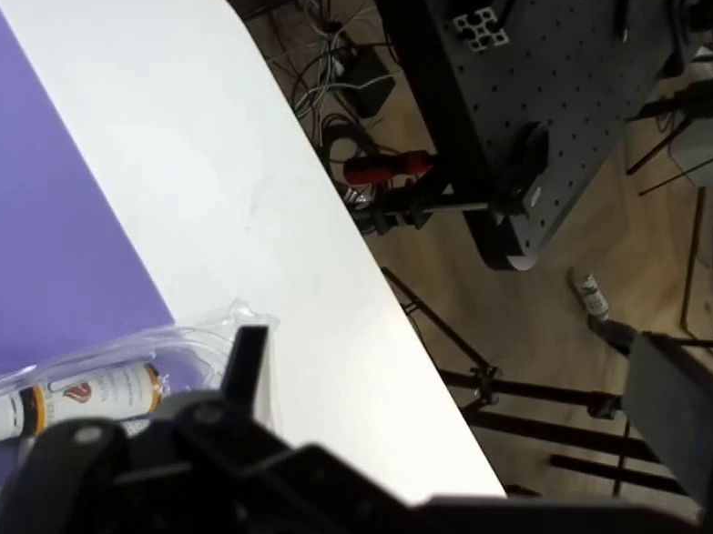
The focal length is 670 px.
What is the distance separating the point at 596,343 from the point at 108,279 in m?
2.20

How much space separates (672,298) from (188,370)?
279.3 centimetres

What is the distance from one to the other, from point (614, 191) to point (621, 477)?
0.97 meters

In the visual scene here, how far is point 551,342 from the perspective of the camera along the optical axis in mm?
2089

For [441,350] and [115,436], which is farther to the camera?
[441,350]

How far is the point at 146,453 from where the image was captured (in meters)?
0.11

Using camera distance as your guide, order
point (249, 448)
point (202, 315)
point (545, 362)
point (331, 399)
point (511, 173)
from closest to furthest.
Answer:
point (249, 448) → point (202, 315) → point (331, 399) → point (511, 173) → point (545, 362)

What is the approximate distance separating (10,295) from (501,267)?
1.260 feet

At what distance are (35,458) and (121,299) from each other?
0.773ft

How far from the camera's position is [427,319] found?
5.367ft

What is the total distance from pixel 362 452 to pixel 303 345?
0.305 feet

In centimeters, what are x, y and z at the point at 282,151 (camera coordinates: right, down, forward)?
(-4.5, -7.0, 40.2)

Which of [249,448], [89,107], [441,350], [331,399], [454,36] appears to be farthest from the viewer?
[441,350]

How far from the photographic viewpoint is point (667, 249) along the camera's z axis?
2.74 meters

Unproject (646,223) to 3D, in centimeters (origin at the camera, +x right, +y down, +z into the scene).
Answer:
(110.2, -16.5, 259.8)

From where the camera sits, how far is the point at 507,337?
6.283ft

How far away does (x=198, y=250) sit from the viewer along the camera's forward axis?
0.36 metres

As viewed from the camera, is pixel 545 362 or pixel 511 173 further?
pixel 545 362

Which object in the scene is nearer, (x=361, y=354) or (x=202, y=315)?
(x=202, y=315)

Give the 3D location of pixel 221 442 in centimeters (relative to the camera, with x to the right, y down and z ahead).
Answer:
(-2.2, 2.8, 10.6)

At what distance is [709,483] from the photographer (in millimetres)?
129

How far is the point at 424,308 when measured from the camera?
158.2cm

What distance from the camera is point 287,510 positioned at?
8.7cm
